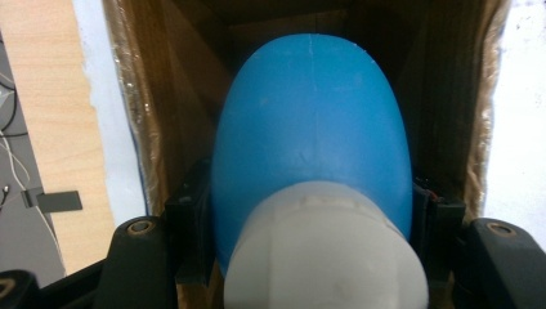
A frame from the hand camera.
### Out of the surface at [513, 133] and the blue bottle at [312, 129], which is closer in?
The blue bottle at [312, 129].

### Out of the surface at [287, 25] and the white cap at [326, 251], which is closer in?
The white cap at [326, 251].

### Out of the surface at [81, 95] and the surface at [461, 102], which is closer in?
The surface at [461, 102].

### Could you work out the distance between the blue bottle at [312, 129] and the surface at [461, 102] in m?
About 0.046 m.

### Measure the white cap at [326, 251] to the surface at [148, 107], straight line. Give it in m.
About 0.064 m.

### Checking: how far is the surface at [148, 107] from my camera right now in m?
About 0.082 m.

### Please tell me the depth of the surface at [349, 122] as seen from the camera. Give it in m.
About 0.071 m.

